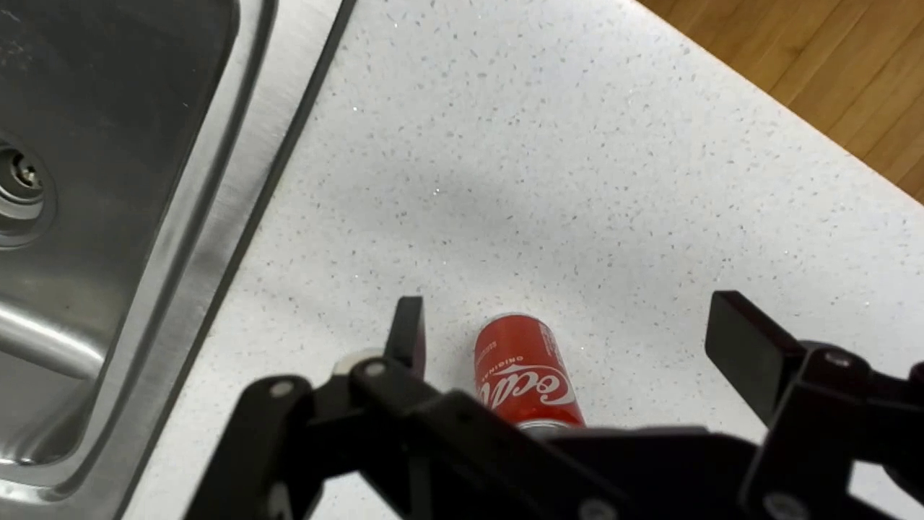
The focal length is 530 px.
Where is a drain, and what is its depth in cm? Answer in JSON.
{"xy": [27, 188], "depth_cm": 43.5}
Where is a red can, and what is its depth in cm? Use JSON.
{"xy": [524, 387], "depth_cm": 27.3}
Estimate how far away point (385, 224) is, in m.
0.326
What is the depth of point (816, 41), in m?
1.089
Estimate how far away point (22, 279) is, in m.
0.449
